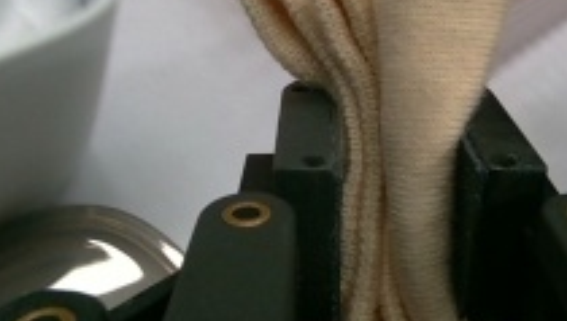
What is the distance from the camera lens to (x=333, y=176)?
7.8 cm

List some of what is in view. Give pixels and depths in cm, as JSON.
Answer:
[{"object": "beige sock", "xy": [400, 128], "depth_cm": 8.7}]

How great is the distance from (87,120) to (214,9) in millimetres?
107

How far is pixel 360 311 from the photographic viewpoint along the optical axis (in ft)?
0.303

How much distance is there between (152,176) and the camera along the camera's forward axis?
199 millimetres

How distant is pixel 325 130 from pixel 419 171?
15mm

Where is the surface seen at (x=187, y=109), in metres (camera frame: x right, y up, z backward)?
(-0.035, 0.019, -0.219)

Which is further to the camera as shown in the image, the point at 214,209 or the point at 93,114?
the point at 93,114

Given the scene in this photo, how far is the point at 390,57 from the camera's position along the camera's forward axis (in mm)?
85

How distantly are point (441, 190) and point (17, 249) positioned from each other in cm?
12.8

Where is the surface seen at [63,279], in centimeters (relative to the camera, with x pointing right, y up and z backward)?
(-6.0, -3.2, -16.8)

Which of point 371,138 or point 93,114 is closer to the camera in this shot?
point 371,138

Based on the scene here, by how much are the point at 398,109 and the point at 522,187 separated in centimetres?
2.1

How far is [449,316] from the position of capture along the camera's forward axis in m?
0.089

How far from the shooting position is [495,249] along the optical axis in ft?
0.262

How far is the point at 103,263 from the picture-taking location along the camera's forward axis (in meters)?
0.174

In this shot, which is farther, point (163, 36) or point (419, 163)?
point (163, 36)

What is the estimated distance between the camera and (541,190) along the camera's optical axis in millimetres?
76
